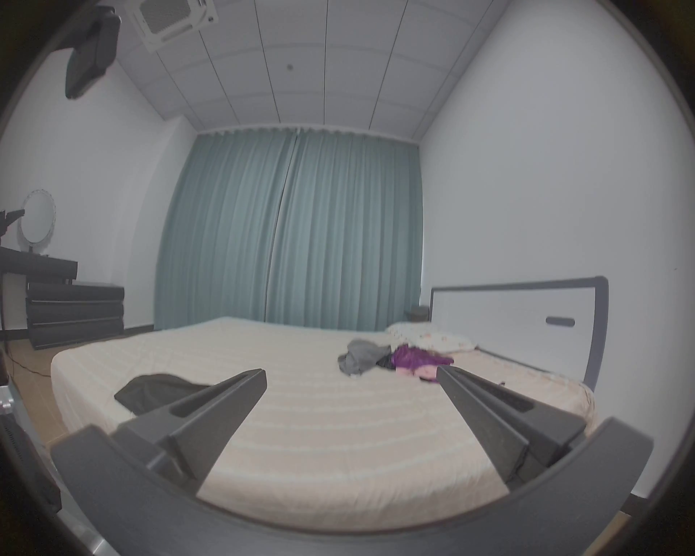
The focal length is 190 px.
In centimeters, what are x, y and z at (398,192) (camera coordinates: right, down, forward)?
(62.5, -104.5, 212.1)

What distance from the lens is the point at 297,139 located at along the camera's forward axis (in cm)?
205.9

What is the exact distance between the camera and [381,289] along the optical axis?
6.654 feet

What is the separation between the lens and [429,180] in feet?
6.375

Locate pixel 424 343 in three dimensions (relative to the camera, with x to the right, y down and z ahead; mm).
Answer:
(468, 391, 1053)

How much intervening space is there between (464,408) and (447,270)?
5.650 feet

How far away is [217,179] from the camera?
75.89 inches

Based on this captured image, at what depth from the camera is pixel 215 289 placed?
5.978 feet

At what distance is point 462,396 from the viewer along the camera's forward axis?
65 mm

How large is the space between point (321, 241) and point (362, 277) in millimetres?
579

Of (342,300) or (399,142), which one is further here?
(399,142)

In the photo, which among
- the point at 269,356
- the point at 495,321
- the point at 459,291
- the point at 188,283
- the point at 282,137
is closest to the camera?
the point at 269,356

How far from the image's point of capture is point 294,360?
0.813 m

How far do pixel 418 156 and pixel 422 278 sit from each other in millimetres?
1686

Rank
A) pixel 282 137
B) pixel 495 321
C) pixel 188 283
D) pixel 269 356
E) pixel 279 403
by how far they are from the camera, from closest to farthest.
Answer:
pixel 279 403 < pixel 269 356 < pixel 495 321 < pixel 188 283 < pixel 282 137

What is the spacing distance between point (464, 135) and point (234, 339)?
7.706 ft

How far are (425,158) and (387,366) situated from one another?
2454 mm

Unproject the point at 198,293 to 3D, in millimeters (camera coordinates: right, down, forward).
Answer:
(-1691, 166, 1799)

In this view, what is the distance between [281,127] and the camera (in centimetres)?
206.0

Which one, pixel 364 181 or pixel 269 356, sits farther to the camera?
pixel 364 181

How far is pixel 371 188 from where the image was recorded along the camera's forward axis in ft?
6.854

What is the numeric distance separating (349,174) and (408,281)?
1442 mm

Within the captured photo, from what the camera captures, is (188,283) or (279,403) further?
(188,283)
